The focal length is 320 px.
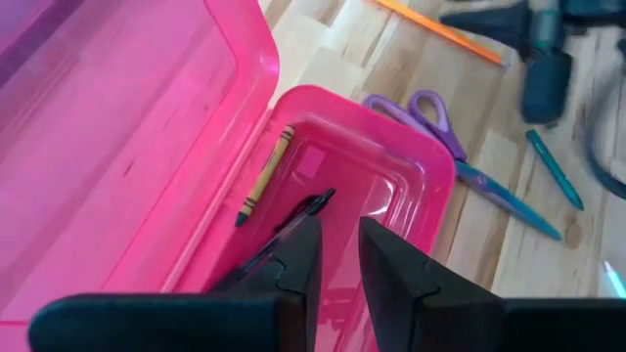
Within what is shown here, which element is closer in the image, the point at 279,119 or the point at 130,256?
the point at 130,256

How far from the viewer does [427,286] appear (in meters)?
0.063

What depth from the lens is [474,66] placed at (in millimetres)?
330

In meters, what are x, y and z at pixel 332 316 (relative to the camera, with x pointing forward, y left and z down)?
(0.237, -0.013, 0.103)

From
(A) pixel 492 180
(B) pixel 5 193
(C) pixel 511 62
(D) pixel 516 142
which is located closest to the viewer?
(B) pixel 5 193

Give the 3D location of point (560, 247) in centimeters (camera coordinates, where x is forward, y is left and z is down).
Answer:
(29.2, -23.0, 6.4)

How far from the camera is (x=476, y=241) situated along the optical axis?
27.8 centimetres

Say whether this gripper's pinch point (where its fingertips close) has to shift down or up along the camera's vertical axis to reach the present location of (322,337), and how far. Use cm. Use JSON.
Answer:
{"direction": "down", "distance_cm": 9.7}

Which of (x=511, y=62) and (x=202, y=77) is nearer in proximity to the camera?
(x=202, y=77)

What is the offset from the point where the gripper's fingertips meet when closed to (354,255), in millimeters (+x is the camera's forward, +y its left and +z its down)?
(143, -21, 42)

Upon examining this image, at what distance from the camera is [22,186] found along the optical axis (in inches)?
8.59

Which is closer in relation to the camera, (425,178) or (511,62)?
(425,178)

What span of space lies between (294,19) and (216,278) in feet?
0.794

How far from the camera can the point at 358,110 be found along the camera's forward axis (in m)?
0.249

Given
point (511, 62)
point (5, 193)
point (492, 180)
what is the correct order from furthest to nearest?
point (511, 62)
point (492, 180)
point (5, 193)

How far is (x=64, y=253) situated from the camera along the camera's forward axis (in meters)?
0.213

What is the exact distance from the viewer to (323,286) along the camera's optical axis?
24.1cm

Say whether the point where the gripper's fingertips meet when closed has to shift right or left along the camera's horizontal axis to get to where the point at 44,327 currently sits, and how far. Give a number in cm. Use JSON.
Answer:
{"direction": "left", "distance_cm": 4.1}

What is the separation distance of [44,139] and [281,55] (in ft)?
0.644

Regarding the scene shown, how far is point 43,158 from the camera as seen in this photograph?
0.226 meters

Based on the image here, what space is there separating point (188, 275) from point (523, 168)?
12.47 inches

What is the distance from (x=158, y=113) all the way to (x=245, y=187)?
9.1 cm

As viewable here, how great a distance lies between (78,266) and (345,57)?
273mm

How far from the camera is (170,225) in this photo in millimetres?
232

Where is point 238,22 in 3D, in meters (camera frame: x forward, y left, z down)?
(0.287, 0.070, -0.143)

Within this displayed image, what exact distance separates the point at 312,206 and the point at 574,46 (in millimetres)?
375

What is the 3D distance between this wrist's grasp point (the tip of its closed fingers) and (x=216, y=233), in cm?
15.3
